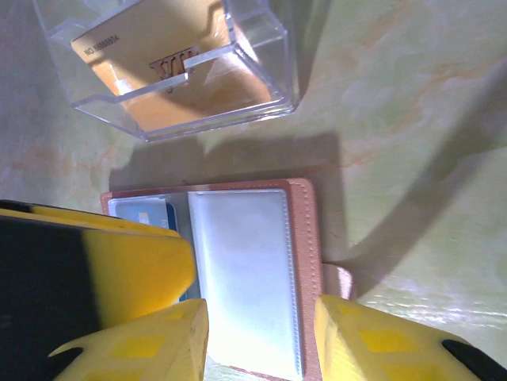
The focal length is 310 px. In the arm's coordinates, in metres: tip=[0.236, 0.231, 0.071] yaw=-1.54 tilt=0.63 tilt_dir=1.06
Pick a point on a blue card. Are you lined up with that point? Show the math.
Blue card: pixel (150, 214)
Going straight down, the gripper lands at: (323, 258)
Gap right in the image ≈ -0.102 m
Gap up in the image ≈ 0.012 m
Image right, in the arm's axes = (cos(yaw), sin(yaw)) = (cos(-1.54), sin(-1.54)) = (0.031, -1.000)
Image up, in the arm's axes = (-sin(yaw), cos(yaw)) = (1.000, 0.031)
Move = gap right × image right + gap up × image up = -0.102 × (0.031, -1.000) + 0.012 × (1.000, 0.031) = (0.009, 0.102) m
Target = tip + move = (0.236, 0.231) + (0.009, 0.102) = (0.245, 0.333) m
Length of the move = √(0.009² + 0.102²) = 0.102 m
Lined up (within 0.02 m)? 0.102 ≥ 0.02, so no
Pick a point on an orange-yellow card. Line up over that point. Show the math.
Orange-yellow card: pixel (142, 71)
Going straight down, the gripper lands at: (323, 258)
Gap right in the image ≈ -0.079 m
Gap up in the image ≈ 0.086 m
Image right, in the arm's axes = (cos(yaw), sin(yaw)) = (cos(-1.54), sin(-1.54)) = (0.031, -1.000)
Image up, in the arm's axes = (-sin(yaw), cos(yaw)) = (1.000, 0.031)
Move = gap right × image right + gap up × image up = -0.079 × (0.031, -1.000) + 0.086 × (1.000, 0.031) = (0.084, 0.082) m
Target = tip + move = (0.236, 0.231) + (0.084, 0.082) = (0.320, 0.313) m
Length of the move = √(0.084² + 0.082²) = 0.117 m
Lined up already (within 0.02 m)? 0.117 ≥ 0.02, so no
